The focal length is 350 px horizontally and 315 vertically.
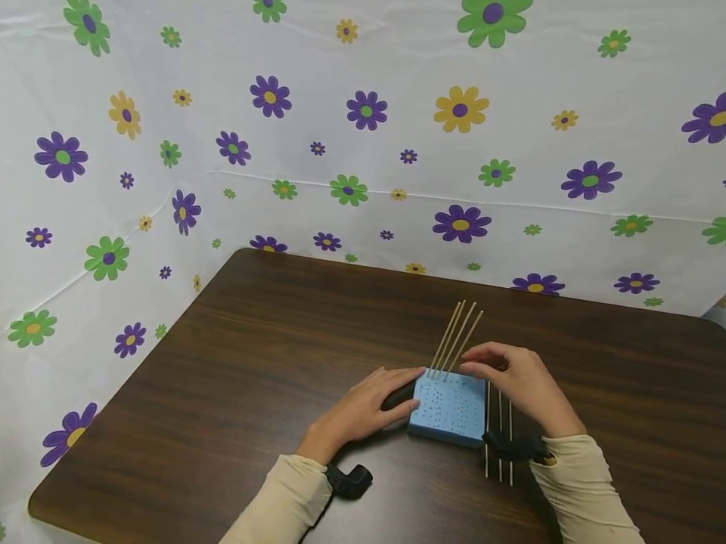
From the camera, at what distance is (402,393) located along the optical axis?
1.782 feet

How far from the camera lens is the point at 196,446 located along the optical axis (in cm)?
49.4

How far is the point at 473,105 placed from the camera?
482 mm

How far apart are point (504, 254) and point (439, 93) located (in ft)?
1.134

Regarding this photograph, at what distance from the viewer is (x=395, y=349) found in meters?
0.637

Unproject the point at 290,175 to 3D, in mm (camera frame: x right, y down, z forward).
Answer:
(-134, -199, 645)

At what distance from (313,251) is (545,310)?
50.2 centimetres

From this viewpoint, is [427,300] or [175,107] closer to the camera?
[175,107]

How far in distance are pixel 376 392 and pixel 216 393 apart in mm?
263

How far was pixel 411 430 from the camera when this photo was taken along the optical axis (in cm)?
50.3

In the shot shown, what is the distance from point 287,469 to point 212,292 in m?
0.438

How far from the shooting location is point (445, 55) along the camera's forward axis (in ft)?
1.449

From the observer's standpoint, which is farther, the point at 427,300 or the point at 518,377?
the point at 427,300

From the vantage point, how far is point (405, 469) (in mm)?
473

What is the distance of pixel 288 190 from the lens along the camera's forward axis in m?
0.675

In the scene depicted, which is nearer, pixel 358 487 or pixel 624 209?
pixel 358 487

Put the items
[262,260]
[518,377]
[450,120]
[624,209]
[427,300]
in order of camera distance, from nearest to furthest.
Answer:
[518,377] → [450,120] → [624,209] → [427,300] → [262,260]

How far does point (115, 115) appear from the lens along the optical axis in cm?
47.8

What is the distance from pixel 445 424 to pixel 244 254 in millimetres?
605

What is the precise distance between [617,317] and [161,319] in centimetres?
87.1

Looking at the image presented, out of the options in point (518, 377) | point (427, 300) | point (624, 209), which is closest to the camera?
point (518, 377)

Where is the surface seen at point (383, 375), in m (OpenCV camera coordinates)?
(0.031, 0.175, 0.534)

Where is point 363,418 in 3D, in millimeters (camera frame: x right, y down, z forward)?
(0, 220, 475)
